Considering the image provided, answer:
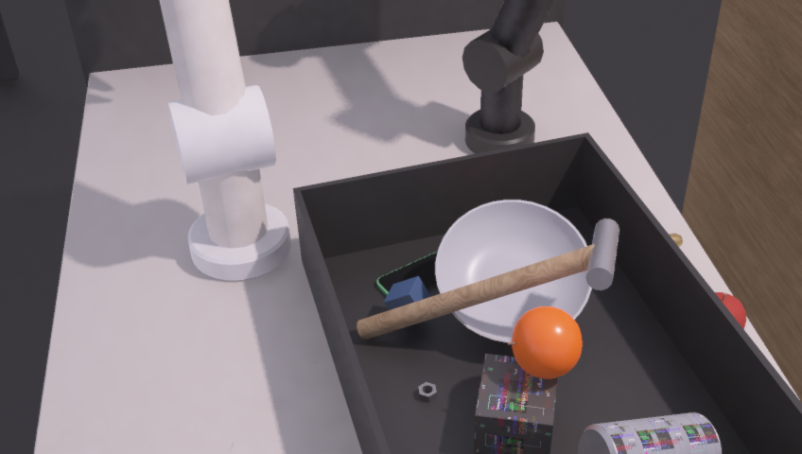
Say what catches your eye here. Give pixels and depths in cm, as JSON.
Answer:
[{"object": "hammer", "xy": [507, 284], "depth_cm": 109.2}, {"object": "bowl", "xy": [506, 249], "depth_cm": 122.0}]

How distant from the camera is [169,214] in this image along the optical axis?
140.2cm

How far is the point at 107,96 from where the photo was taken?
5.447 ft

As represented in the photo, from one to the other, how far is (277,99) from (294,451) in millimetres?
730

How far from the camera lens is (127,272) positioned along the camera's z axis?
130.6cm

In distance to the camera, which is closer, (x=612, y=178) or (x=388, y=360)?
(x=388, y=360)

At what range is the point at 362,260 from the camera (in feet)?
4.286

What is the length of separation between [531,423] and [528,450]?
0.044 metres

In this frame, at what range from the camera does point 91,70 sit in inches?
67.71

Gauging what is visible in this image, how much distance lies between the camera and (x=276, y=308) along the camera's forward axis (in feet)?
4.080

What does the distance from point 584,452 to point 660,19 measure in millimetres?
2992

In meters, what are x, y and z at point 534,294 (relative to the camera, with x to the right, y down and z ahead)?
(0.161, 0.081, 1.191)

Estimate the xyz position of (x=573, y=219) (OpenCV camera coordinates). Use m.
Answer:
(0.237, -0.010, 1.360)

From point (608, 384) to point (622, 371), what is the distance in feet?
0.091

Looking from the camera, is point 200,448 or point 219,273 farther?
point 219,273

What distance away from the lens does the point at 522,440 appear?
1.028 m

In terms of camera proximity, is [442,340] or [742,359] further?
[442,340]

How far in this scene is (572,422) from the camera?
1.084 meters
